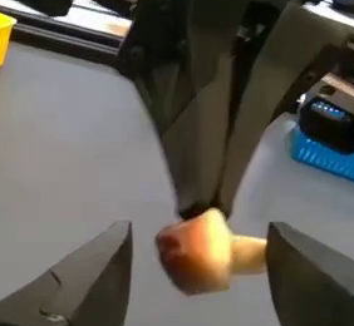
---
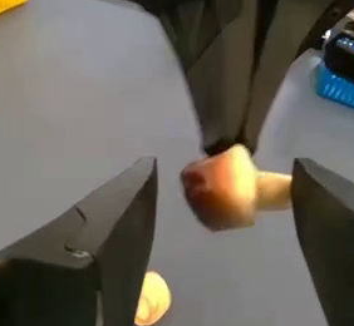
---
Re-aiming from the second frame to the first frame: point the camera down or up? Up
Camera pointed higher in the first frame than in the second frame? Yes
